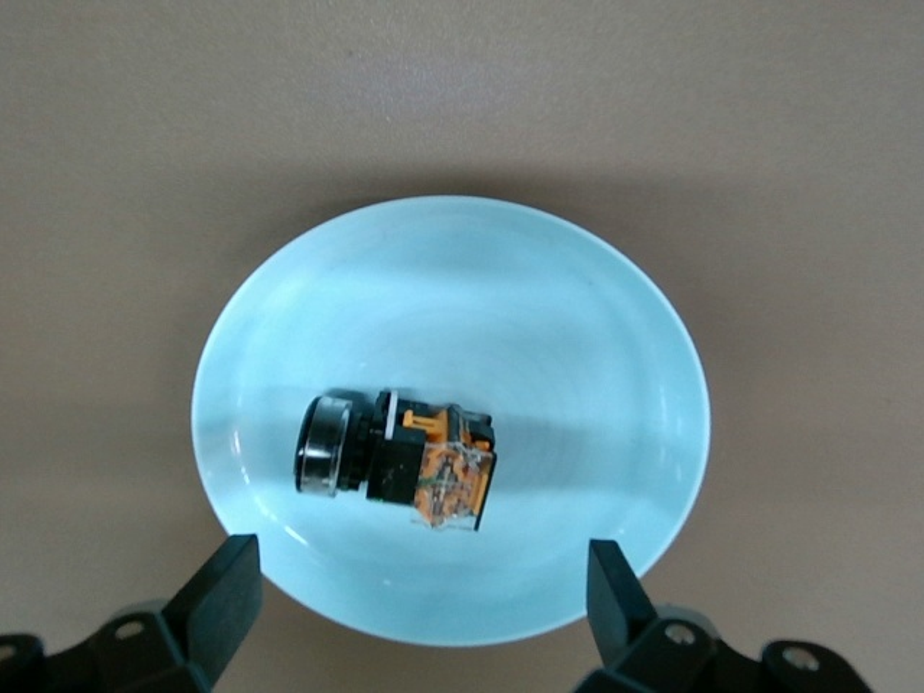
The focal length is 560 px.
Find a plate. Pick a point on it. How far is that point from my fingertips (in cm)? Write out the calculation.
Where the fingertips would meet: pixel (428, 552), depth ≈ 16.4 cm
Plate: pixel (480, 303), depth ≈ 19.7 cm
Forward = object depth − fingertip depth = 19.7 − 16.4 = 3.3 cm
Right of the fingertips ≈ 1.6 cm
Down from the fingertips ≈ -7.6 cm
Total distance = √(forward² + right² + down²) = √(3.3² + 1.6² + (-7.6)²) = 8.4 cm
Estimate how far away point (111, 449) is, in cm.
22.0
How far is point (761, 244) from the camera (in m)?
0.191
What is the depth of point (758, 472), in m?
0.224
